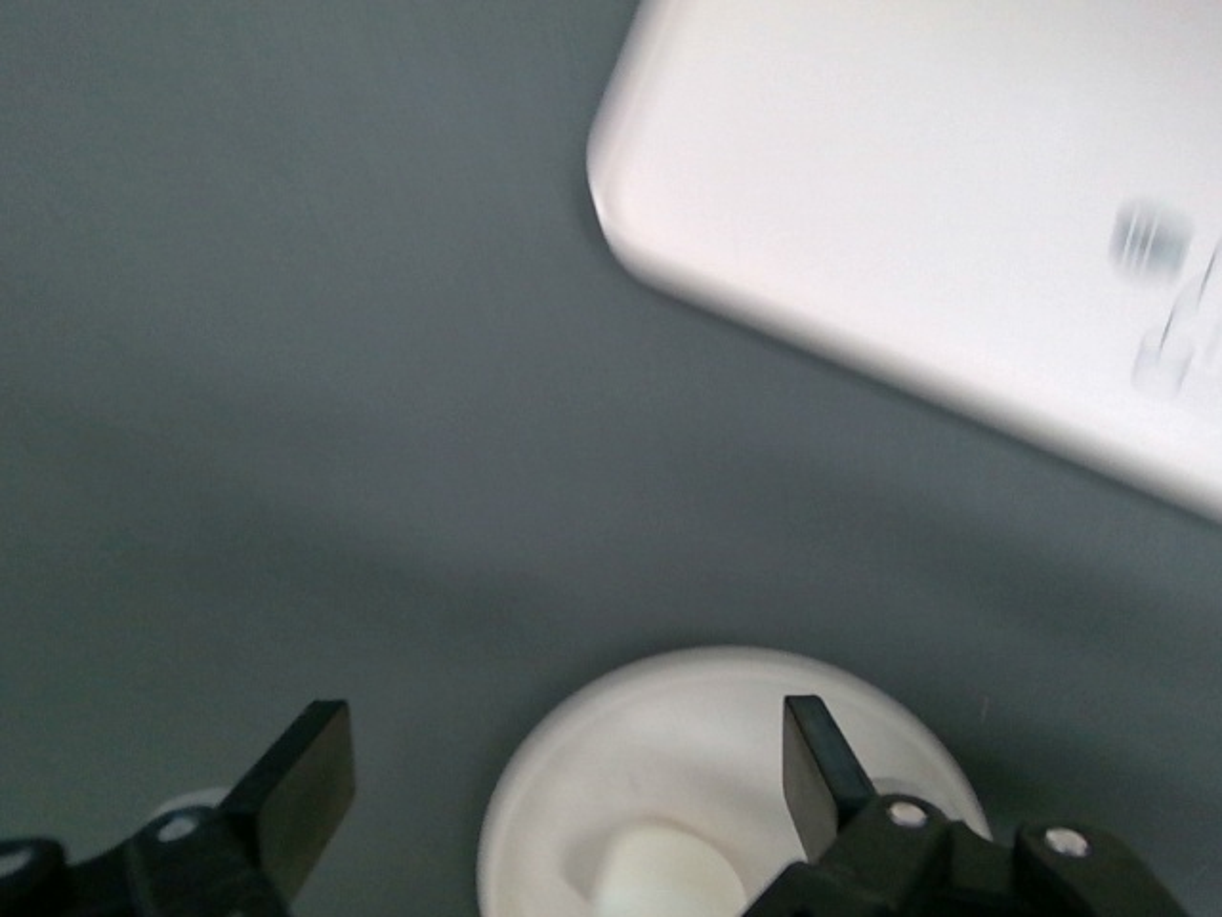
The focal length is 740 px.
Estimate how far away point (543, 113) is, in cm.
28.8
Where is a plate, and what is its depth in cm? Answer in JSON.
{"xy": [631, 746], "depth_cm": 29.8}
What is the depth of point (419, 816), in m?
0.324
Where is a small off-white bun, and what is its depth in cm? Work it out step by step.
Pixel: (659, 874)
Opposite edges: (600, 870), (734, 870)
Size in the image = 734 - 600 = 134 px
Real size: about 5.5 cm
Depth = focal length * real size / size in the image = 740 * 5.5 / 134 = 30.4 cm
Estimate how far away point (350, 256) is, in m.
0.300
